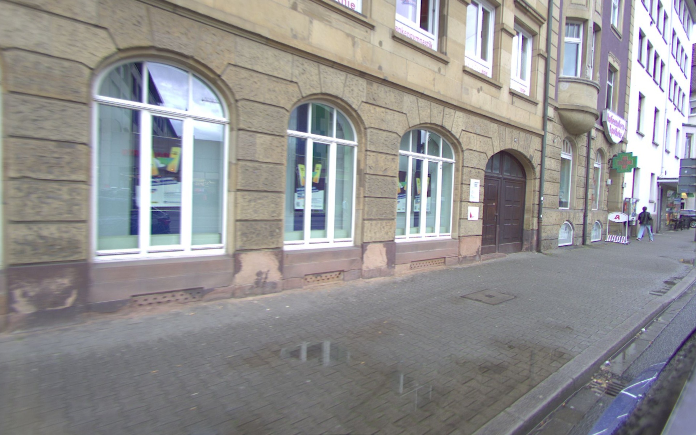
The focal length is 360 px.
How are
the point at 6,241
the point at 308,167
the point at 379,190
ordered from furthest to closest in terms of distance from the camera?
the point at 379,190 → the point at 308,167 → the point at 6,241

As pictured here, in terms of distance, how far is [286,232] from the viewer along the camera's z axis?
18.5ft

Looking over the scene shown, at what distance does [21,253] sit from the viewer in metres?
3.38

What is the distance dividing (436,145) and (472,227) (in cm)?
202

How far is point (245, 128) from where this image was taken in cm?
473

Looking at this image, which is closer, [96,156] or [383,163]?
[96,156]

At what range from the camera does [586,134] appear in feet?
42.7

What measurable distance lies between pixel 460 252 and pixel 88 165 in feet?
23.2

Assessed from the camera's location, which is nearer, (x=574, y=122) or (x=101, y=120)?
(x=101, y=120)

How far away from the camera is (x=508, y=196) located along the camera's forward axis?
1015 cm

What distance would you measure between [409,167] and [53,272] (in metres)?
5.73

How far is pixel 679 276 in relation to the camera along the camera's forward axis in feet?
26.5

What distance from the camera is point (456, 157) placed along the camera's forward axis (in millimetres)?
8205

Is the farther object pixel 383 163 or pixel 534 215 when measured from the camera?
pixel 534 215

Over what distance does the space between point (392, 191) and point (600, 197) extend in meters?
13.0

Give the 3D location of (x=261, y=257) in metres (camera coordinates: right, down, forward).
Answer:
(-1.13, 0.58, 4.98)

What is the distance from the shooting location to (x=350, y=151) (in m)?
6.49

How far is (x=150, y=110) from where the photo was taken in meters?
4.24

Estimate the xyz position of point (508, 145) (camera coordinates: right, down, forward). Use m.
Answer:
(4.30, -1.70, 9.38)

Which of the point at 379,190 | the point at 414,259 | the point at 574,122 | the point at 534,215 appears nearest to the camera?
the point at 379,190

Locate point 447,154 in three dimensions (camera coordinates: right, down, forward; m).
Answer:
(2.44, -1.33, 8.43)

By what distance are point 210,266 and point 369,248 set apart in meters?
2.77

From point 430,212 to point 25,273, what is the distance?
7103 millimetres
